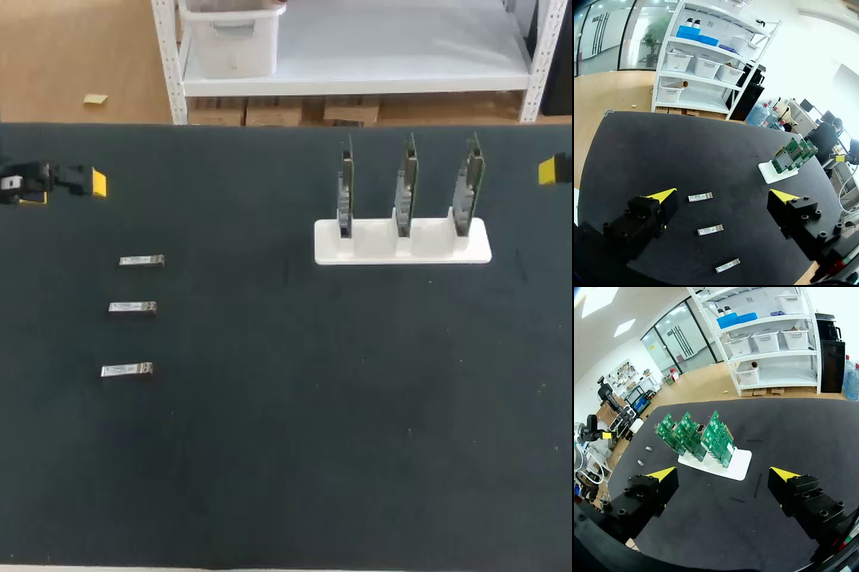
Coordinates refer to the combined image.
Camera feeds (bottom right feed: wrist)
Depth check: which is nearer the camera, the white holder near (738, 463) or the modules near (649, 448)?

Going with the white holder.

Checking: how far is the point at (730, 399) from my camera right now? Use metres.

1.810 m from the camera.

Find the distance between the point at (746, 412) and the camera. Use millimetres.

Close to 407 mm.

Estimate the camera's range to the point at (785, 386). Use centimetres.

It's roughly 128.6 cm from the lens.

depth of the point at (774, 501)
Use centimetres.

That's 20.3 cm.

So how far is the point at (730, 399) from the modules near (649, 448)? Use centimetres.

approx 149.1 cm

